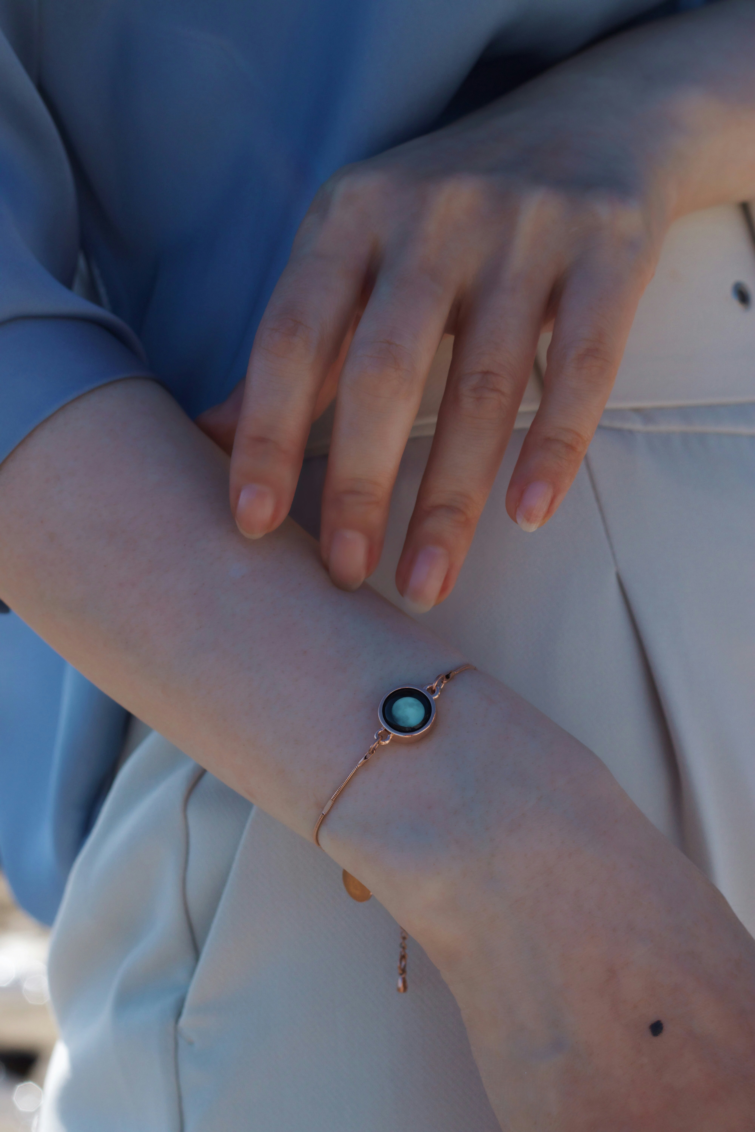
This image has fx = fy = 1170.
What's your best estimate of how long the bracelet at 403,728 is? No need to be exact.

7 cm, roughly.

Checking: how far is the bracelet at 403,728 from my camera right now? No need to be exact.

27 cm from the camera.

